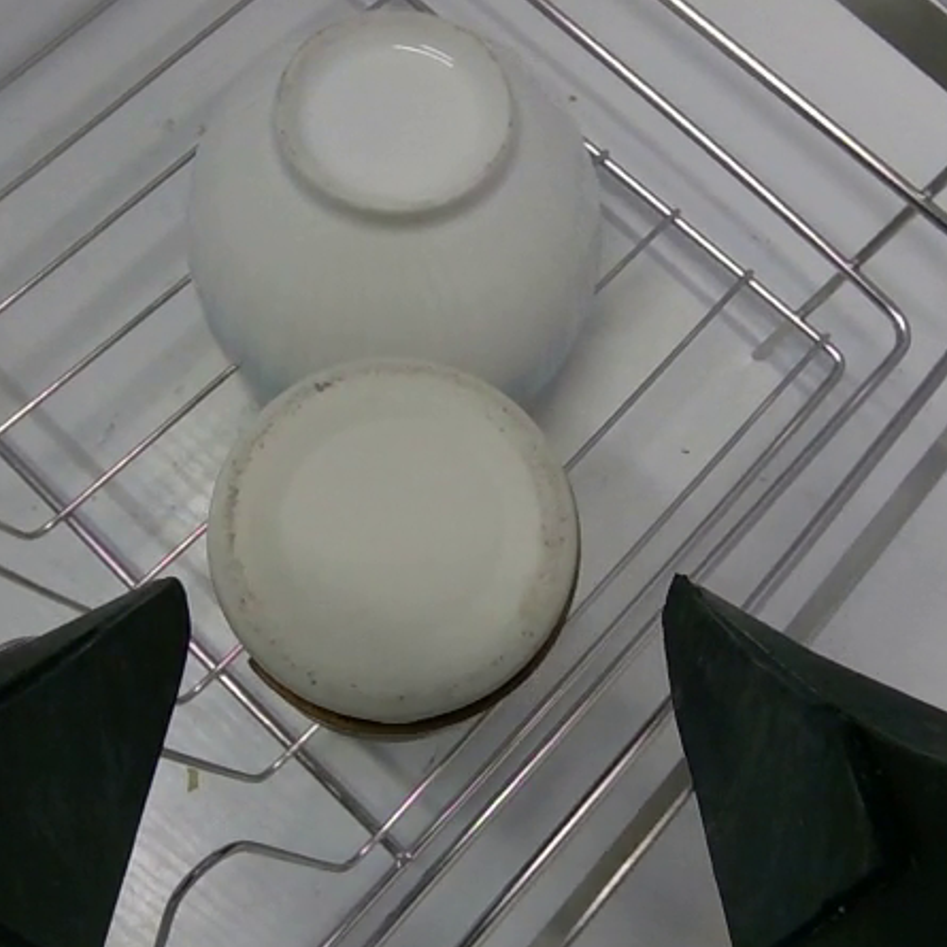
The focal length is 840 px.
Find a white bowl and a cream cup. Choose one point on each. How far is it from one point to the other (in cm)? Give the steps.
White bowl: pixel (392, 205), depth ≈ 18.1 cm
Cream cup: pixel (392, 535), depth ≈ 14.1 cm
Gap in the image plane ≈ 7.0 cm
Depth gap = 18.1 - 14.1 = 4.0 cm
Total distance = √(gap in the image plane² + depth gap²) = √(7.0² + 4.0²) = 8.1 cm
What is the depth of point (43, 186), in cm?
27.5
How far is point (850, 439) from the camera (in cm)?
26.9
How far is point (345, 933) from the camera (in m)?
0.23
